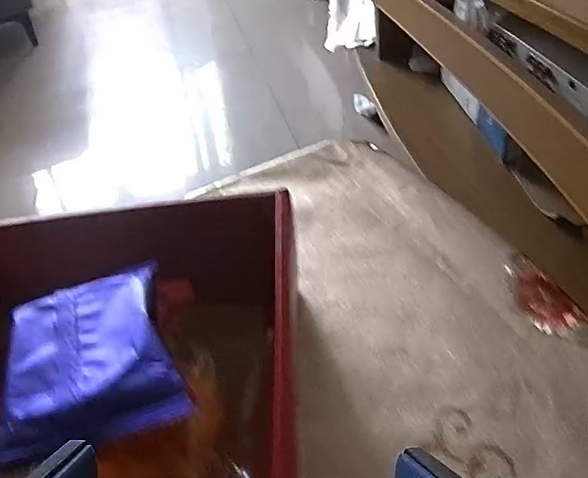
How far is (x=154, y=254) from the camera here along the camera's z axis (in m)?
0.308

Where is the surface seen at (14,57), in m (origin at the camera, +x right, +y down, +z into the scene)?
(-0.784, -0.543, 1.537)

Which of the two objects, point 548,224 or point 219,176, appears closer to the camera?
point 548,224

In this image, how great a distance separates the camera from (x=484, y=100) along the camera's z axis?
0.519 metres

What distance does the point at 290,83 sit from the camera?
118.2 centimetres

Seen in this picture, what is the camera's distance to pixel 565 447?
9.63 inches

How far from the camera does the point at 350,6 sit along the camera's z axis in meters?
1.003

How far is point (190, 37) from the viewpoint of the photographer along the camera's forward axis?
4.778 ft

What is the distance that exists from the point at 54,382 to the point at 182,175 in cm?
76.8

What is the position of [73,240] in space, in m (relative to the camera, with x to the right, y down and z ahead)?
(-0.116, -0.001, 0.303)

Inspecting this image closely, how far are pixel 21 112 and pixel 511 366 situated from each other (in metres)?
1.248

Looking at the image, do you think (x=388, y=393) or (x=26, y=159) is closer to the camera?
(x=388, y=393)

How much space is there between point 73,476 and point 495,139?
67.1 centimetres

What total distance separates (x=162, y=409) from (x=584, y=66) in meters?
0.425

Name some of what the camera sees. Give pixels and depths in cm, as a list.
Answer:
- blue packet [91, 364]: 21.5 cm
- long wooden TV cabinet [573, 18]: 36.0 cm

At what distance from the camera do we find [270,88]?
117.7 cm

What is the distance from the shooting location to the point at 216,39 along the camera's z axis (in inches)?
56.05

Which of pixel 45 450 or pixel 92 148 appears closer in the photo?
pixel 45 450
